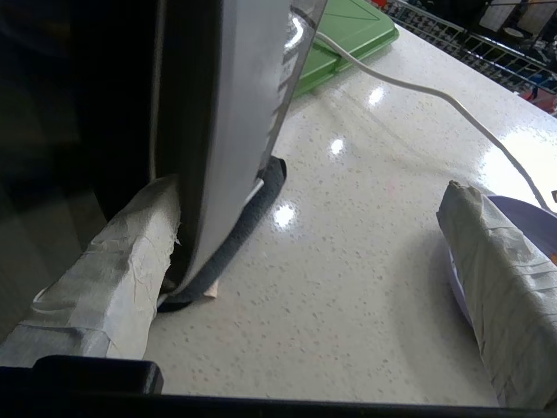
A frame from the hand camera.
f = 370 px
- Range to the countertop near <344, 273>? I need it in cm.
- 32.8 cm
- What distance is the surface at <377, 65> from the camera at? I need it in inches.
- 20.2 in
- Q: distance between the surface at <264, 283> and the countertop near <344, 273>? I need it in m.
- 0.073 m
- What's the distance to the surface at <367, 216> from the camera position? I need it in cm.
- 36.9 cm
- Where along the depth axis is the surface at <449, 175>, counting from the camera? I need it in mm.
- 430 mm
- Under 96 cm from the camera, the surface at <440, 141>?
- Yes
